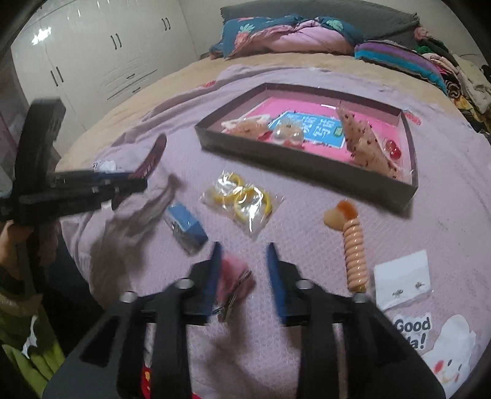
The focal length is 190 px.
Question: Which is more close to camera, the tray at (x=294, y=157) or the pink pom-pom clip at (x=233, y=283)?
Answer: the pink pom-pom clip

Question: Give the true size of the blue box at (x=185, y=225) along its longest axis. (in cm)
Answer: 5.5 centimeters

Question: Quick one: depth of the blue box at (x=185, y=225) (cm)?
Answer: 16.7 centimeters

